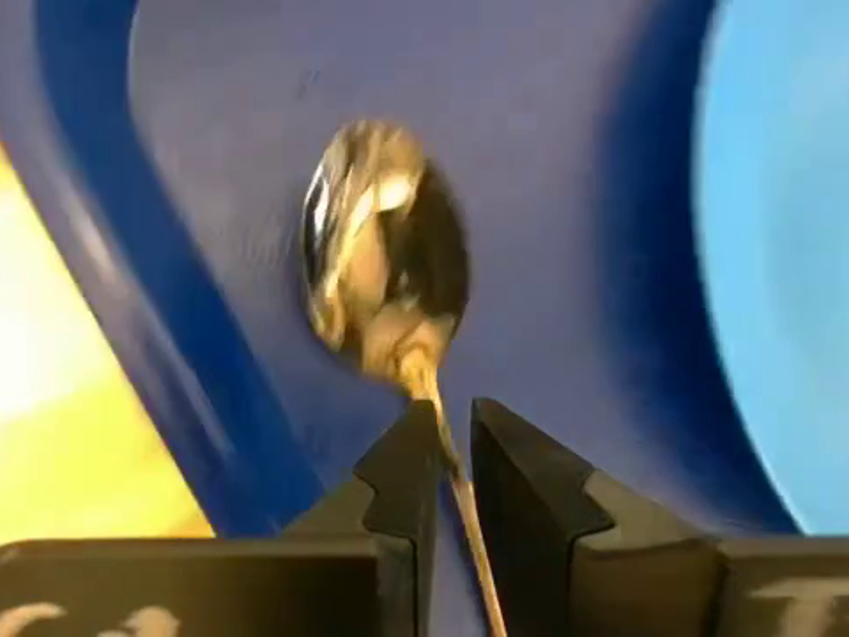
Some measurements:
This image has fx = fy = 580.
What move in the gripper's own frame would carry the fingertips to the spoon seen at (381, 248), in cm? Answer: 1.4 left; 2.8 up; 2.5 forward
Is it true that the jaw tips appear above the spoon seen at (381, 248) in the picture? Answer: no
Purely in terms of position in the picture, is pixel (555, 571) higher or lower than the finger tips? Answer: lower
